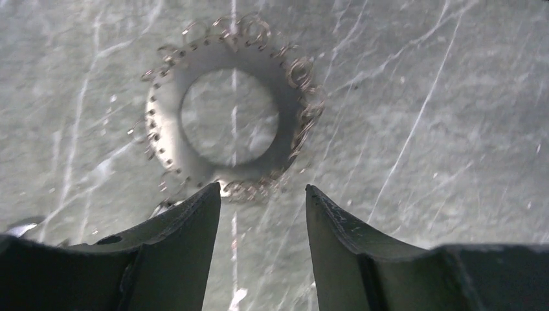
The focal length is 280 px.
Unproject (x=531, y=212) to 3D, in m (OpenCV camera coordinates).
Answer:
(0.303, 0.064, 0.325)

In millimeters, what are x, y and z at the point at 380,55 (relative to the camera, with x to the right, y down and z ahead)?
(100, -96, 261)

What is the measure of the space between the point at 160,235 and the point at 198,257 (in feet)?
0.11

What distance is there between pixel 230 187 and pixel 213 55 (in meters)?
0.12

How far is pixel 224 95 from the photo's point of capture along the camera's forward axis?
24.6 centimetres

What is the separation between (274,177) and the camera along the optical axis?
0.27 m

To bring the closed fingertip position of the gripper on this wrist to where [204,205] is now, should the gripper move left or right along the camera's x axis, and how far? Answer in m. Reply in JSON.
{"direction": "left", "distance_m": 0.023}

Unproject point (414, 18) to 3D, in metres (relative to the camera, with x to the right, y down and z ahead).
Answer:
(0.132, -0.130, 0.260)

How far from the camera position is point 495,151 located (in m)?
0.30

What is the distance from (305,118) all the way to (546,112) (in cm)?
27.3

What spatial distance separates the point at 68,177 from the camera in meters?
0.24

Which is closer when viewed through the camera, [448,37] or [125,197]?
[125,197]

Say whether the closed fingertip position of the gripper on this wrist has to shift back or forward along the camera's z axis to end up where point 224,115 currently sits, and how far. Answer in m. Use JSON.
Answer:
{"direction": "forward", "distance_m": 0.099}

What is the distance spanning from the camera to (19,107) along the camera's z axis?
0.22 metres

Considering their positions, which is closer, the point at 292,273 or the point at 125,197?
the point at 125,197

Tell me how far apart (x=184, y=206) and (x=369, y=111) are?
21.5 cm

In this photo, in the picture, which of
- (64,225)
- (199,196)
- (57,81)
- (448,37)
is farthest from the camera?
(448,37)

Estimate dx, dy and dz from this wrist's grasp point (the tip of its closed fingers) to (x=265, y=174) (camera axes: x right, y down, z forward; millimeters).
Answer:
(-2, -1, 115)

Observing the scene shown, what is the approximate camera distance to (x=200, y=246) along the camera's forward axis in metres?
0.11

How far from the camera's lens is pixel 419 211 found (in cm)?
30.0

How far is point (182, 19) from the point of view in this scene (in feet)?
0.75

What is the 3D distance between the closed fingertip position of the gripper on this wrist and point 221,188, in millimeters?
119

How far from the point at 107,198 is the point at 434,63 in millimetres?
332

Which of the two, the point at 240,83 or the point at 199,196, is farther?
the point at 240,83

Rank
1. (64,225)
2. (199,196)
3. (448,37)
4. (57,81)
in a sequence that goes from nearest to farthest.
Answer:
(199,196)
(57,81)
(64,225)
(448,37)

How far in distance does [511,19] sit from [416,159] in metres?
0.17

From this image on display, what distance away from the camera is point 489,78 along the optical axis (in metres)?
0.28
